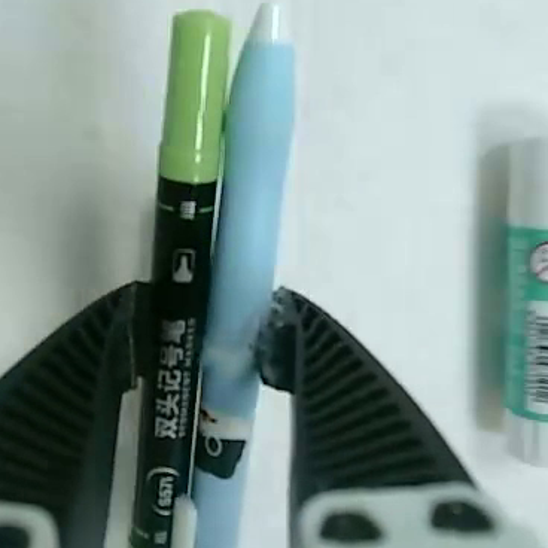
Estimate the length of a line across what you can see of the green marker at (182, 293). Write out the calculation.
True size ≈ 1.1 cm
Endpoints: (152, 291), (208, 295)
Size in pixels = √((208 - 152)² + (295 - 291)²) = 56 px
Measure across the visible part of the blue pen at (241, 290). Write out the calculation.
True size ≈ 1.2 cm
Endpoints: (212, 287), (271, 293)
Size in pixels = √((271 - 212)² + (293 - 287)²) = 59 px
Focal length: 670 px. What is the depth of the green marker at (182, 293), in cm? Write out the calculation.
Distance from the camera = focal length × true size / size in pixels = 670 × 1.1 / 56 = 13.2 cm
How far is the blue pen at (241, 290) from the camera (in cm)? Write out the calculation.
Distance from the camera = focal length × true size / size in pixels = 670 × 1.2 / 59 = 13.6 cm
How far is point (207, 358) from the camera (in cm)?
13.4
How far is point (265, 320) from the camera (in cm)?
13.2
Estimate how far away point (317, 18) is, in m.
0.175
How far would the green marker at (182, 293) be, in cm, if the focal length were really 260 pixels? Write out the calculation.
Distance from the camera = focal length × true size / size in pixels = 260 × 1.1 / 56 = 5.1 cm
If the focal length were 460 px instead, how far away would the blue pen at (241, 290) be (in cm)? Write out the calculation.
Distance from the camera = focal length × true size / size in pixels = 460 × 1.2 / 59 = 9.4 cm
